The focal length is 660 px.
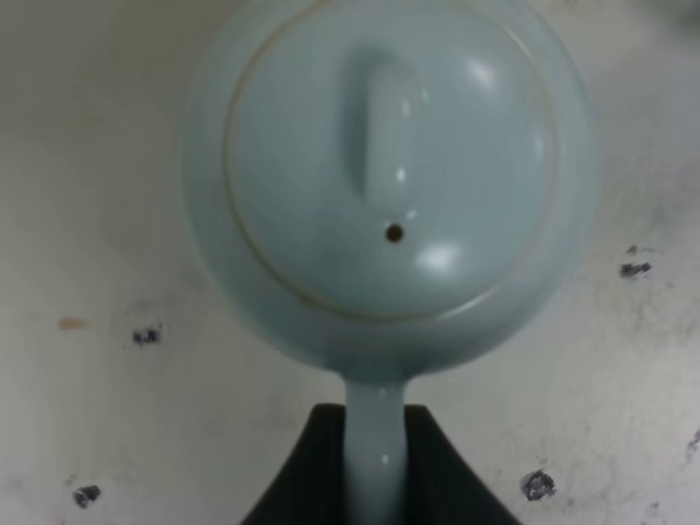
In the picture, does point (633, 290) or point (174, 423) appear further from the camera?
point (174, 423)

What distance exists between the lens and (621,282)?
0.212 m

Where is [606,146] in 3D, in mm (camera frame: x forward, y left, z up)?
(207, -79, 35)

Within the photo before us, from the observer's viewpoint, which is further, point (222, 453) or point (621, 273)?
point (222, 453)

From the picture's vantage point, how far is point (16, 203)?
238mm

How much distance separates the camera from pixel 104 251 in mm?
236

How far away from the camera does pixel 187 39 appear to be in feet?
0.723

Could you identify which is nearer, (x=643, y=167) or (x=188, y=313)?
(x=643, y=167)

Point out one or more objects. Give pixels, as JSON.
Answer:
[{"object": "lid", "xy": [391, 164]}]

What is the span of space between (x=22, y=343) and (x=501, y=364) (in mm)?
172

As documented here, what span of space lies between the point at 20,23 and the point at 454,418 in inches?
7.84

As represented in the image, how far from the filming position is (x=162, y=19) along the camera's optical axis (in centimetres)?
22.1

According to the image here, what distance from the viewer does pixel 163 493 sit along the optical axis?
24.7 centimetres

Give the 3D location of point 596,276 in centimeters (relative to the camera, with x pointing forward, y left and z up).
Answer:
(21.3, -7.8, -0.5)

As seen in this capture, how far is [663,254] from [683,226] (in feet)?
0.033

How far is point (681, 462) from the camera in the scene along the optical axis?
0.218m

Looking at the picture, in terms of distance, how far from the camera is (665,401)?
21.6 centimetres

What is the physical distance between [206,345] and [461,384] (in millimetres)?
90
